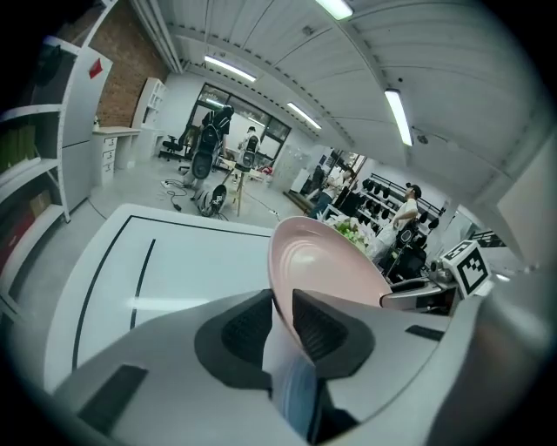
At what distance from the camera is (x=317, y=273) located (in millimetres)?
151

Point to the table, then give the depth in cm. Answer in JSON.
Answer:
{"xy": [173, 260], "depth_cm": 19.0}

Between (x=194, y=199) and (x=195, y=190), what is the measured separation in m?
0.47

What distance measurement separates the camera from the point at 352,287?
153 mm

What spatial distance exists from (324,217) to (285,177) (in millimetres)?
2849

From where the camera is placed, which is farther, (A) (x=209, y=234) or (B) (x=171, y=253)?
(A) (x=209, y=234)

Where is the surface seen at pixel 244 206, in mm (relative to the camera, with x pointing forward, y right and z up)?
(2595, -716, 380)

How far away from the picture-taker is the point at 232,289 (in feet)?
0.69

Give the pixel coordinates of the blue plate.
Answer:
(291, 396)

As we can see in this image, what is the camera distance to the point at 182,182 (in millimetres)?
2083

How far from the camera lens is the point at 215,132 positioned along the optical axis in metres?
1.62

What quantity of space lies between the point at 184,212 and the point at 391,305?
1958 mm

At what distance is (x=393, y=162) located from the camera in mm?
2863

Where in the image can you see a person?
[409, 205]

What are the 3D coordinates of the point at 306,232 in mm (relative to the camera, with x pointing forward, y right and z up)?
(169, 34, -10)

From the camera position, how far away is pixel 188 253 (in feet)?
0.72

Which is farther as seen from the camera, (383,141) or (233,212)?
(383,141)

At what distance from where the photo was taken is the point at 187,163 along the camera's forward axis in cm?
315.9

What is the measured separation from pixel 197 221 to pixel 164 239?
10.1 centimetres

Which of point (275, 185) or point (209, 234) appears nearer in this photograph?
point (209, 234)
